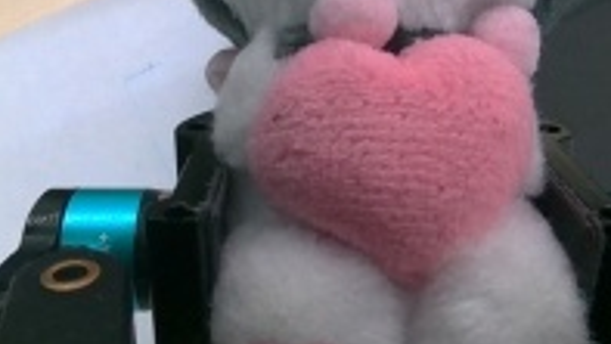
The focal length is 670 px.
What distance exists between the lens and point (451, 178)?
0.179ft

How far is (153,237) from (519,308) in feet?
0.130

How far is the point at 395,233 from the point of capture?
55mm

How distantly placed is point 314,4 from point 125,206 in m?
0.037

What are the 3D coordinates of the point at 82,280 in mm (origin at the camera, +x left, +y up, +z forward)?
(23, -11, 71)

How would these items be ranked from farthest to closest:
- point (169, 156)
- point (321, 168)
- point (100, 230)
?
point (169, 156), point (100, 230), point (321, 168)

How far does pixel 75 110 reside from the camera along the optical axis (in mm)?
264

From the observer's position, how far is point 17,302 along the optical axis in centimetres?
6.6

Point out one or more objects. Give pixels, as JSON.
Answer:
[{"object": "small grey-and-white plush toy", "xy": [389, 54]}]

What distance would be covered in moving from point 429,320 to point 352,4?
0.095ft

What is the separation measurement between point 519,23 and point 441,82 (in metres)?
0.014

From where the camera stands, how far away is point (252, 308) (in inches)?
2.29

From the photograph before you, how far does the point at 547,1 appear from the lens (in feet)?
0.228

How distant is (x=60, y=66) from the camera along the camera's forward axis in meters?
0.272

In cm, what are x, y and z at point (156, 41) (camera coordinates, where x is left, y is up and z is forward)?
(6.2, 5.4, 27.6)

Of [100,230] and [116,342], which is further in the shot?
[100,230]

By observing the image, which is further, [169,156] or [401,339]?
[169,156]

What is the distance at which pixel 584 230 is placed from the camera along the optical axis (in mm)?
76
